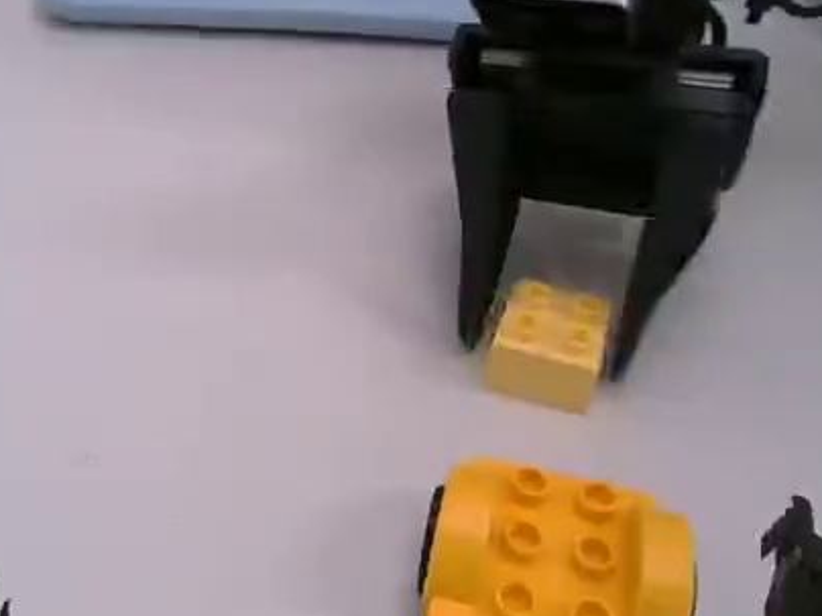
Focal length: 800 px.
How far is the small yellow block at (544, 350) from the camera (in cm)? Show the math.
True size ≈ 3.6 cm
Edge pixels: (532, 400), (559, 290)
Size in pixels = √((559 - 532)² + (400 - 290)²) = 113 px
Depth = focal length × true size / size in pixels = 800 × 3.6 / 113 = 25.5 cm
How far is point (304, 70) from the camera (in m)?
0.430
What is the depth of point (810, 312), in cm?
28.9
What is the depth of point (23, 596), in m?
0.188
